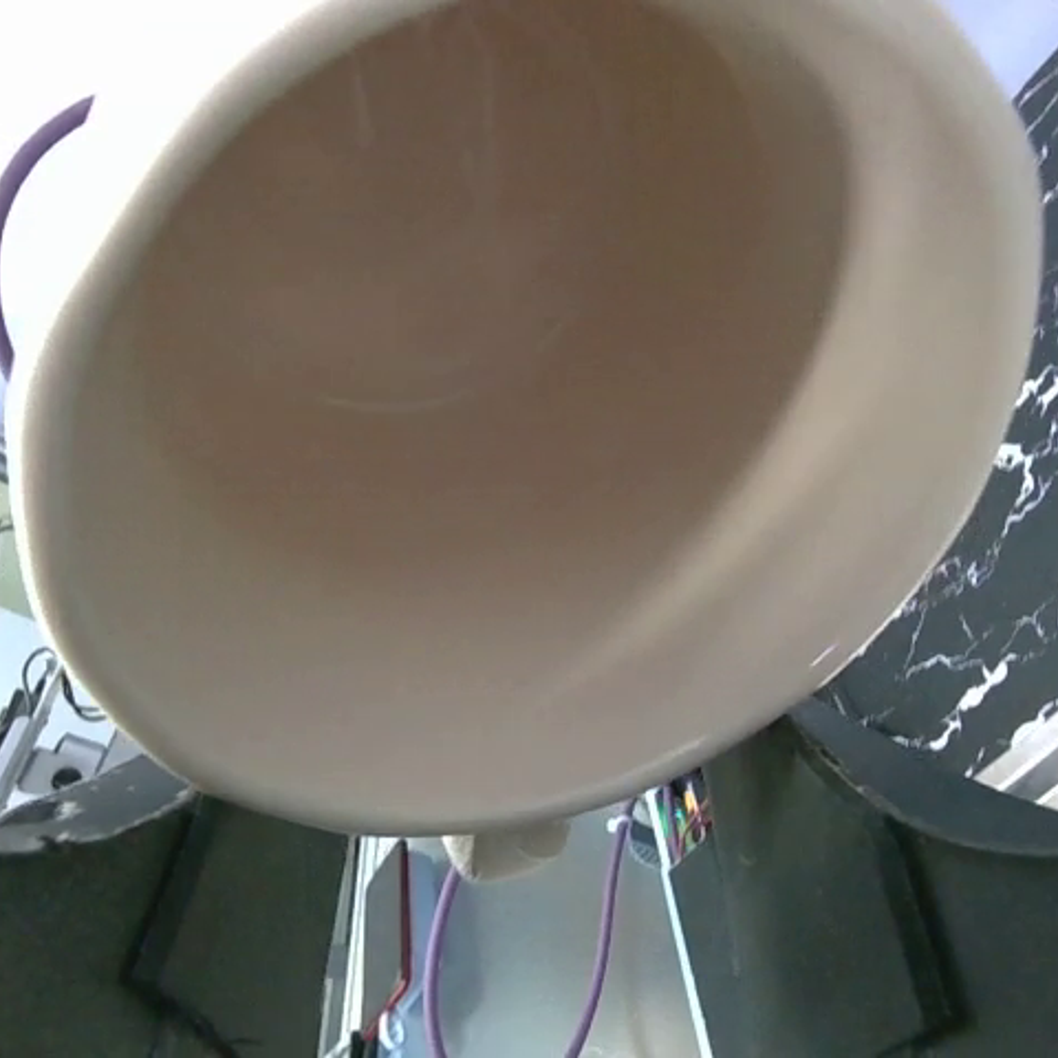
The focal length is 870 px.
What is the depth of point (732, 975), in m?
0.099
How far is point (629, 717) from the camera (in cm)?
10.0
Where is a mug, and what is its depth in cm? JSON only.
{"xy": [519, 380], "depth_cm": 12.8}
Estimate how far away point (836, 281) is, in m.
0.095
